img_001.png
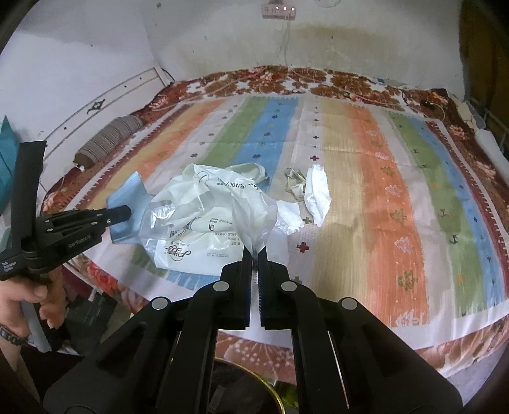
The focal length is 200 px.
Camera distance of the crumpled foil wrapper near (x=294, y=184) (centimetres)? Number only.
38.9

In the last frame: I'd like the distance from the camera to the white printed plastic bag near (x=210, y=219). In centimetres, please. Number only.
14.9

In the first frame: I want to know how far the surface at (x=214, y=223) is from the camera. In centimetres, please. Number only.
14.8

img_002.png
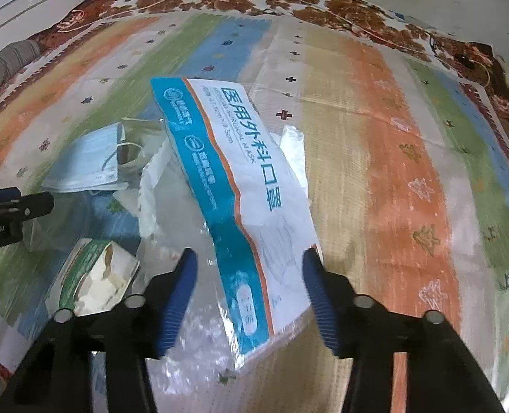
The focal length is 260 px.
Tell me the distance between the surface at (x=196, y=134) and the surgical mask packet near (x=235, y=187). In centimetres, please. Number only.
3.7

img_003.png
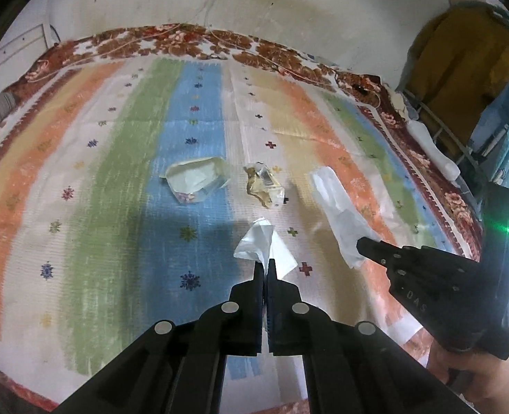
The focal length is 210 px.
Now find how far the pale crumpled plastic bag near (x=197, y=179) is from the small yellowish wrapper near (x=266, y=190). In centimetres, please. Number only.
9.7

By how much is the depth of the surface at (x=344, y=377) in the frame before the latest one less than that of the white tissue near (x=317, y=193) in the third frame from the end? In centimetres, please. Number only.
17.8

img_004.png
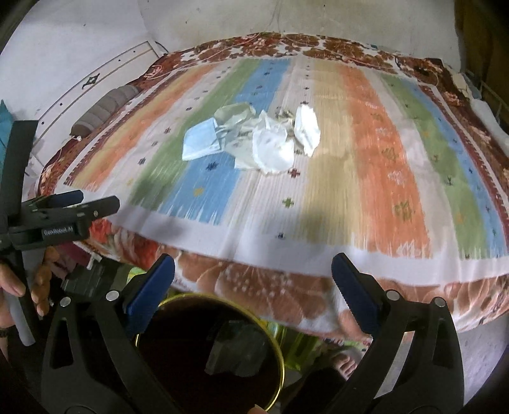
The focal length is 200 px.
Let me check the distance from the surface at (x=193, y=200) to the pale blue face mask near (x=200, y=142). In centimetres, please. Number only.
12.6

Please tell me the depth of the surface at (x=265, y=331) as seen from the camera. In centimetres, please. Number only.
22.5

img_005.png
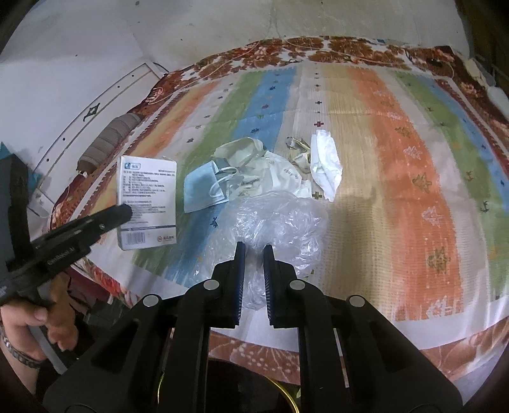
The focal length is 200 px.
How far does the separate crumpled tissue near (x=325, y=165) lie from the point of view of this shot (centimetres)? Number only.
27.0

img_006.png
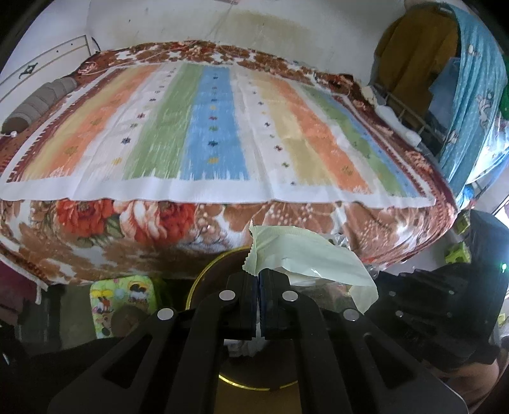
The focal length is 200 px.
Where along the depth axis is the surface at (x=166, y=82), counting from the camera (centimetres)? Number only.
53.8

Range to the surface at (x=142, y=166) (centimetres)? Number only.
29.0

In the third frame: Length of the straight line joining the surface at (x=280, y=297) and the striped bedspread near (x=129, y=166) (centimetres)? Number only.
29.3

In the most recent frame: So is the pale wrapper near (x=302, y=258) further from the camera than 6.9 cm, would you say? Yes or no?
Yes

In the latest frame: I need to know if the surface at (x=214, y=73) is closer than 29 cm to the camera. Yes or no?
No

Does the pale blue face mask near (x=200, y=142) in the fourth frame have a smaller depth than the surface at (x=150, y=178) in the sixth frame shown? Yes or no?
No

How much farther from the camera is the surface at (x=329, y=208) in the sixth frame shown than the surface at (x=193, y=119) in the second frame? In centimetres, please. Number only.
21.1

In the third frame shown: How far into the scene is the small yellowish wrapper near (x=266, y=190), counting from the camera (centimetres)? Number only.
29.8

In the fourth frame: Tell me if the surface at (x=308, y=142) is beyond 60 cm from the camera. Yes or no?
No

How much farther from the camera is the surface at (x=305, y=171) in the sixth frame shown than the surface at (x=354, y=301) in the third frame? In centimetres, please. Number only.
14.7

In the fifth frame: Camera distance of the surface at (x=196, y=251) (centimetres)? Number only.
27.7

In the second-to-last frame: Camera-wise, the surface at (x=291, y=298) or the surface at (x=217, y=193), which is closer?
surface at (x=291, y=298)

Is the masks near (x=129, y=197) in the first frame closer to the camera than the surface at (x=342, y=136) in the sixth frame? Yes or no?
Yes

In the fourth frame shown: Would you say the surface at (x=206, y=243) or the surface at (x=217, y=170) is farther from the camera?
surface at (x=217, y=170)

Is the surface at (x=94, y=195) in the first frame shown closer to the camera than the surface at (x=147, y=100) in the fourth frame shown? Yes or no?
Yes

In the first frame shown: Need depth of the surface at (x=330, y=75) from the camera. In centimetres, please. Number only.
82.3

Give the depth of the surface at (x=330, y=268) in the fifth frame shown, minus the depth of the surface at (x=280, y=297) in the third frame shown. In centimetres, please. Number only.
11.9

